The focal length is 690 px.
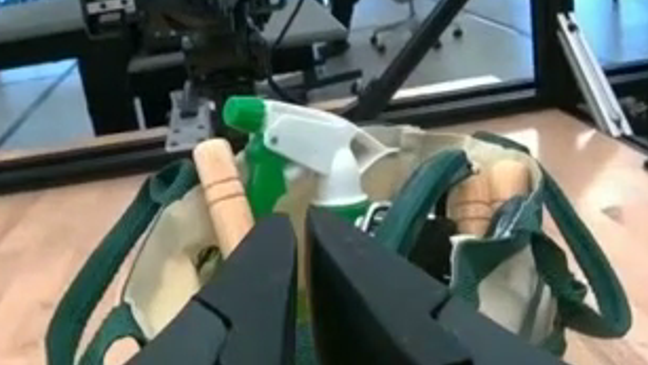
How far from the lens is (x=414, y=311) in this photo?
2.93 inches

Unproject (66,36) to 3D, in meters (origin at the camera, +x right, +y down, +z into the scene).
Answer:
(-0.404, -0.227, 1.013)

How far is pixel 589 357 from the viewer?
0.395 m

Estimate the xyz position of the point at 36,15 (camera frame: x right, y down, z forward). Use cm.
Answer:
(-50.0, -28.9, 111.4)

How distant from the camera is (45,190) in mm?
718

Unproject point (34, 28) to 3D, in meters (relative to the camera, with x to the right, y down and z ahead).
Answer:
(-0.466, -0.246, 1.031)

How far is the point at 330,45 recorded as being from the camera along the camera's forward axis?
1165mm

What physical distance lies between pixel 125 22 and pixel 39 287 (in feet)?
0.788

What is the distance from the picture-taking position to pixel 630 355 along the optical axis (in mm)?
393

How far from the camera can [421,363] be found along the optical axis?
0.064 metres

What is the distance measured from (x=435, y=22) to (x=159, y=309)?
0.594 meters

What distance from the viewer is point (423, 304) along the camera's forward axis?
76mm

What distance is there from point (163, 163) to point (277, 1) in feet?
0.826

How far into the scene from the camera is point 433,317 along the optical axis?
73mm

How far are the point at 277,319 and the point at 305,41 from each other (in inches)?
40.53

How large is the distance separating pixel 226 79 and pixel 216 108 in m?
0.039

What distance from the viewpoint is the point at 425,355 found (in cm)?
6.6
